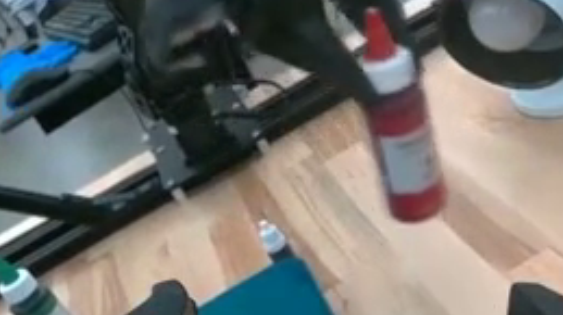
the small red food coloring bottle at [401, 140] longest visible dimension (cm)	12
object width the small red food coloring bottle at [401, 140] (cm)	3
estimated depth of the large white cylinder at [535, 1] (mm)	499
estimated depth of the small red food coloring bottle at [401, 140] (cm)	37
